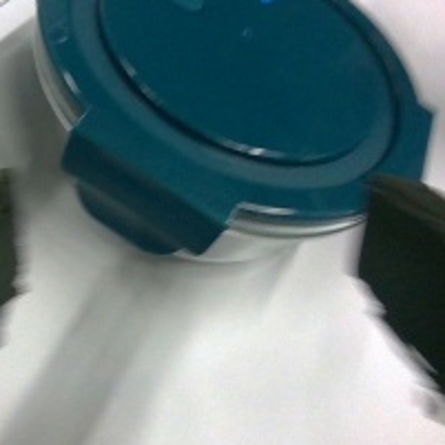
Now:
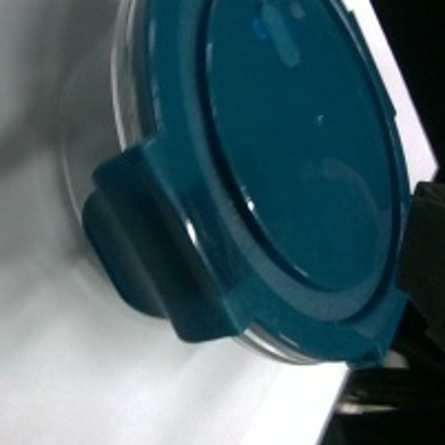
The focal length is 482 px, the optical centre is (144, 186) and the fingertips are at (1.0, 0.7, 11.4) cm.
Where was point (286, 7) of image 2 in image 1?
out of view
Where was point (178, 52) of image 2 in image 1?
[79, 46]
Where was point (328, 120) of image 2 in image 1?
[257, 28]
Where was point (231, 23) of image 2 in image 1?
[122, 5]
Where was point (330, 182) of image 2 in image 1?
[284, 73]
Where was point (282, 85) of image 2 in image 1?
[194, 25]
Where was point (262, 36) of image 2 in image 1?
[157, 0]
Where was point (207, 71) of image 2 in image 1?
[113, 49]
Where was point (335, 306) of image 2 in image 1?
[352, 161]
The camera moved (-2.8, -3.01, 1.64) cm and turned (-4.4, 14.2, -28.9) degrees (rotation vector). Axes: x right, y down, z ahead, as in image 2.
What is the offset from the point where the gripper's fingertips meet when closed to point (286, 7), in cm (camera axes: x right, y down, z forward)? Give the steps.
Same point in image 1: out of view, so can't triangulate
Estimated depth ≈ 15.9 cm
Right of the camera = (x - centre x) · depth / focal length = (286 - 144) · 15.9 / 482 = 4.7 cm
Down from the camera = (y - centre y) · depth / focal length = (7 - 186) · 15.9 / 482 = -5.9 cm
Offset = (right, down, depth) - fingertips = (4.7, -5.9, 15.9) - (1.0, 0.7, 11.4) = (3.7, -6.6, 4.5) cm
Between the fingers? no
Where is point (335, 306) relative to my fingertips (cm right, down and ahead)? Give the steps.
Same point in image 1: (352, 161)
Lens distortion: small
Without the rotation = (352, 161) rotated by (4.4, -14.2, 28.9) degrees = (222, 196)
Parallax in x = 222 - 335 = -113 px
Pixels from centre = 222 - 144 = 78 px
Depth = (focal length · move right - pixels from centre · move ahead) / parallax = (482 · (-2.8) - 78 · 1.64) / (-113) = (-1349.6 - 127.92) / (-113) = -1477.52 / (-113) = 13.1 cm
Right of the camera = (x - centre x) · depth / focal length = (335 - 144) · 13.1 / 482 = 5.2 cm
Down from the camera = (y - centre y) · depth / focal length = (306 - 186) · 13.1 / 482 = 3.3 cm
Offset = (right, down, depth) - fingertips = (5.2, 3.3, 13.1) - (1.0, 0.7, 11.4) = (4.2, 2.6, 1.7) cm
Between the fingers? no
